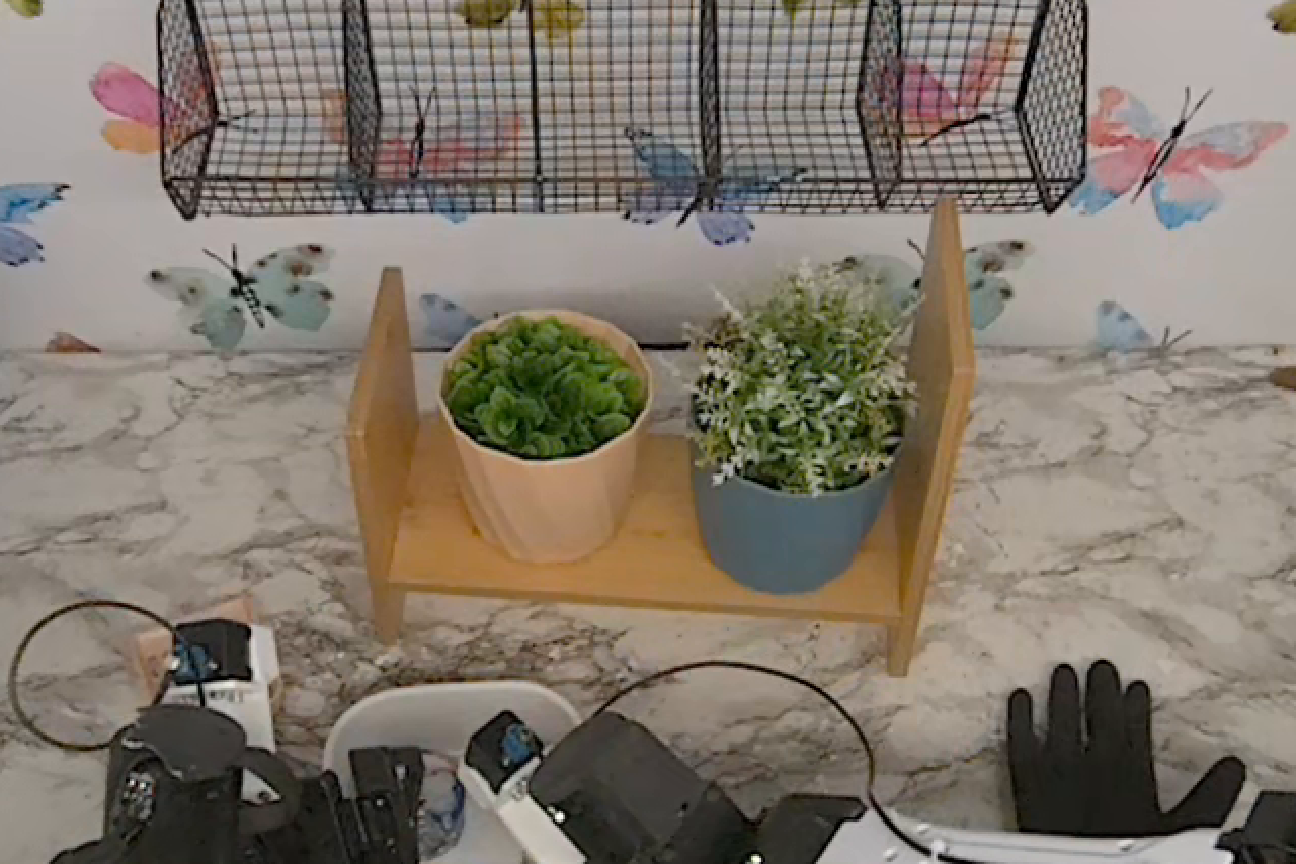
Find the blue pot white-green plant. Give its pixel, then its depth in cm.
(798, 401), 89.8 cm
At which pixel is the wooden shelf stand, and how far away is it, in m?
(422, 555), 1.022 m
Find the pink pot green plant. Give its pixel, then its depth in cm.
(543, 407), 94.6 cm
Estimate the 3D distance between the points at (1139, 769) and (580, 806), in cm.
45.7
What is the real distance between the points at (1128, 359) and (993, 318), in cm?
11.6
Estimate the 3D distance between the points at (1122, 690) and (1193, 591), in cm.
12.2
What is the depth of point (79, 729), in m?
1.028
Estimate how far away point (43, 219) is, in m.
1.147
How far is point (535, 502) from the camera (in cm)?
94.4
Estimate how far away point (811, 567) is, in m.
1.017
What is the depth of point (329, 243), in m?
1.199
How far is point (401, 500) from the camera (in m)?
1.043
